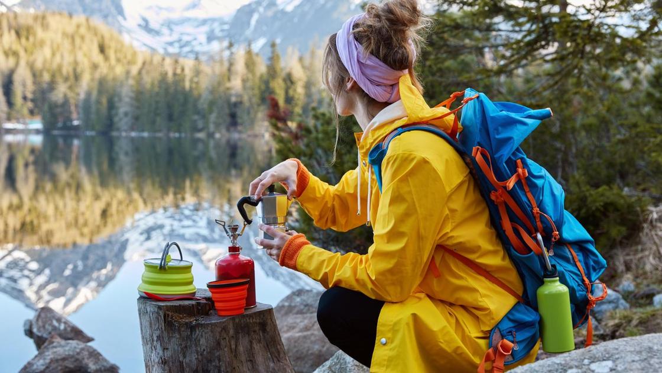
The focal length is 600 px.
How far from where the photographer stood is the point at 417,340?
1.95 m

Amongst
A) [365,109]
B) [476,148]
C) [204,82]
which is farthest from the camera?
[204,82]

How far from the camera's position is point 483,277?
2021 millimetres

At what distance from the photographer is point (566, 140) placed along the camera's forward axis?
23.2ft

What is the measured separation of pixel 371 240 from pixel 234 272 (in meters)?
3.57

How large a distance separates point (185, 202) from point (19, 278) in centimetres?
713

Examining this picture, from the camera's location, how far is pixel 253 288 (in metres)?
2.47

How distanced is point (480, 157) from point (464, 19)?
819 centimetres

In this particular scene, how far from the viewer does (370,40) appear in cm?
217

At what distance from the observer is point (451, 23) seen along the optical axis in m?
7.06

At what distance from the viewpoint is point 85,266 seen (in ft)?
33.4

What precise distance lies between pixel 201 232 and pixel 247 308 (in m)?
10.3

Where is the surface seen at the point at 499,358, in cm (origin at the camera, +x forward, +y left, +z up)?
(195, -55, -56)

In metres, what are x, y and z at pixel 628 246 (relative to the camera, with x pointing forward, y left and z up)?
(6.09, -3.04, -0.61)

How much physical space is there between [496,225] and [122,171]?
24.9 meters

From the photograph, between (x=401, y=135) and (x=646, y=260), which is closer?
(x=401, y=135)

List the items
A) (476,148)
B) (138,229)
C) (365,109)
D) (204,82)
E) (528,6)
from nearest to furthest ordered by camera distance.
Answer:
(476,148), (365,109), (528,6), (138,229), (204,82)

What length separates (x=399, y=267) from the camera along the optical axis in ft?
6.26

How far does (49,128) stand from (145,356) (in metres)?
82.9

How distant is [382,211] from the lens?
6.38 ft

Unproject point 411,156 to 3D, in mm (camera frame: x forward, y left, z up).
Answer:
(1888, -255, 94)

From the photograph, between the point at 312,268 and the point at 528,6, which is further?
the point at 528,6

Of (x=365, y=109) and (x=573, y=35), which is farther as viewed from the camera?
(x=573, y=35)
